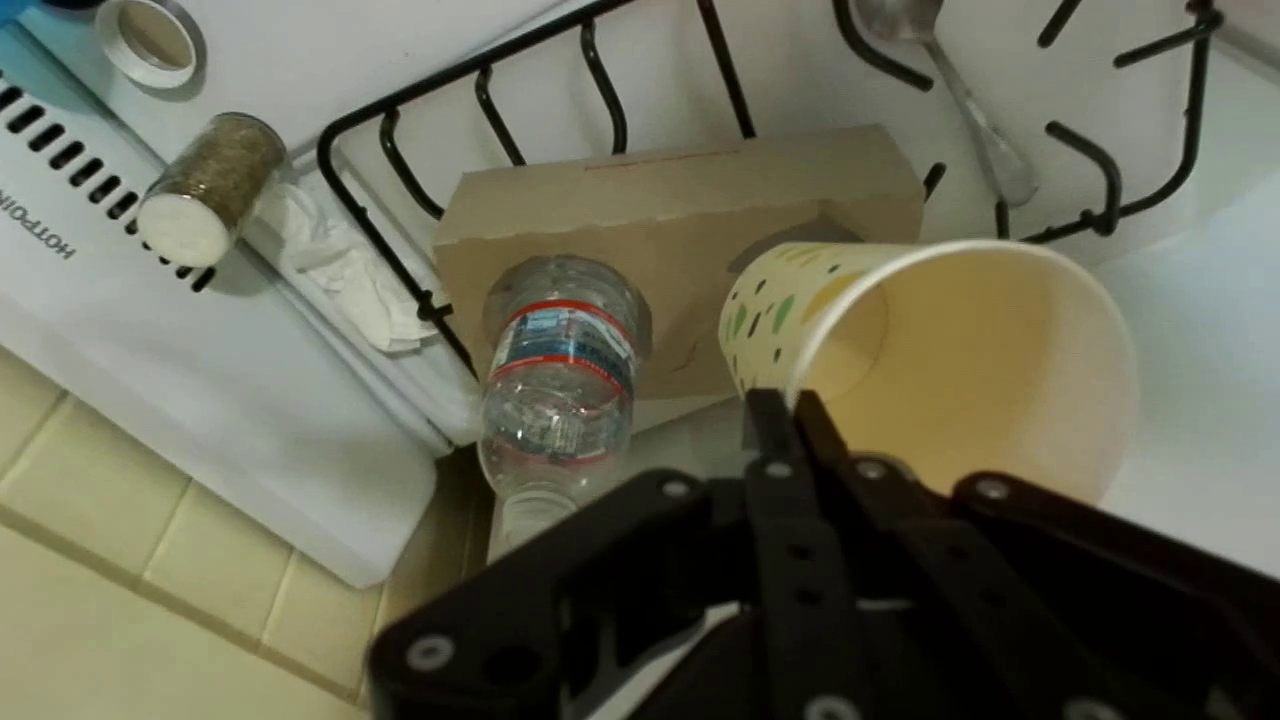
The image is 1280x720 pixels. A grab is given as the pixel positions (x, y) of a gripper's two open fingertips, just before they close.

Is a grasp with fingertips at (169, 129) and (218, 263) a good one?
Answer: Yes

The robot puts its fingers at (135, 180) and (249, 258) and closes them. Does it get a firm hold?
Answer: Yes

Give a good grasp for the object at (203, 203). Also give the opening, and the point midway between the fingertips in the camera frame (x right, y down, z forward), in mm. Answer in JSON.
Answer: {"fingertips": [[145, 153], [266, 243]], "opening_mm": 64, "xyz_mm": [-218, -81, 365]}

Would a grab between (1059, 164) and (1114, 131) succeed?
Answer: Yes

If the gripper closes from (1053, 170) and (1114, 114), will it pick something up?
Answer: Yes

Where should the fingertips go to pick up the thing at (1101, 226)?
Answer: [[1064, 173], [1119, 143]]

